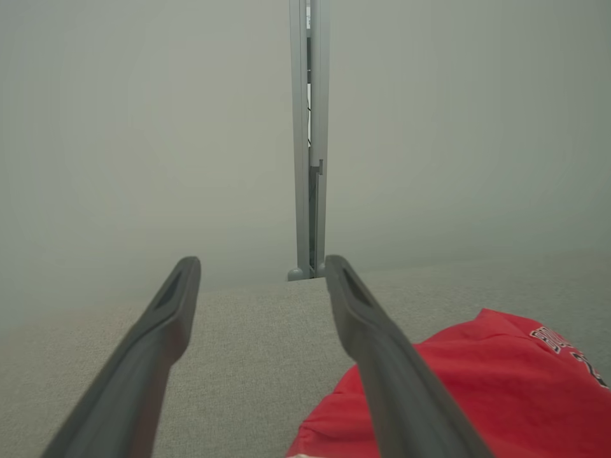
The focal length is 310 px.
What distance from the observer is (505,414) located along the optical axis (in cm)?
22.1

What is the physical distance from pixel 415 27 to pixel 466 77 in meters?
0.152

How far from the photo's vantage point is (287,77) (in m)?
0.629

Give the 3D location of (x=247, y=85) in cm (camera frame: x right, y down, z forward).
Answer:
(-11.5, -28.3, 61.8)

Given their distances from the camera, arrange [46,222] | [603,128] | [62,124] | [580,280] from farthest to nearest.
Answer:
[603,128] > [46,222] > [62,124] > [580,280]

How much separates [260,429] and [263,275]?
53.6 centimetres

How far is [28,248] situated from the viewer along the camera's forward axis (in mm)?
637

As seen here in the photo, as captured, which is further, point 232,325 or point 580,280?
point 580,280

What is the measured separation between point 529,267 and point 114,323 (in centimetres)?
61.9

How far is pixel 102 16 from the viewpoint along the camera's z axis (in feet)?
1.734

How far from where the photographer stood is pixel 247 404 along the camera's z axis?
0.262 meters

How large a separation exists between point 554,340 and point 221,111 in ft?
2.002

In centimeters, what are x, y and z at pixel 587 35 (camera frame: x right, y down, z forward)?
(59.6, -41.1, 71.0)

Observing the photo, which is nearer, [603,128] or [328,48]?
[328,48]

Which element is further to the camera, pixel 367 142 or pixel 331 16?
pixel 367 142

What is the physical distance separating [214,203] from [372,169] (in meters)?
0.366

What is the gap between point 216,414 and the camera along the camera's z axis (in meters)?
0.253

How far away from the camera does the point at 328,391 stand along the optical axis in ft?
0.911

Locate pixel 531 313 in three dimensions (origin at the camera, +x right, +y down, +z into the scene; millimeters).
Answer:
(265, 100, 388)

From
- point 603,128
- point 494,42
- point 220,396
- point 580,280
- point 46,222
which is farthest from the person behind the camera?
point 603,128

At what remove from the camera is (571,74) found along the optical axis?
0.734 meters

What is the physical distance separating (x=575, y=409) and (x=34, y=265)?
923mm

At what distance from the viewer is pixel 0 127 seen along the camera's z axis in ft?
1.794
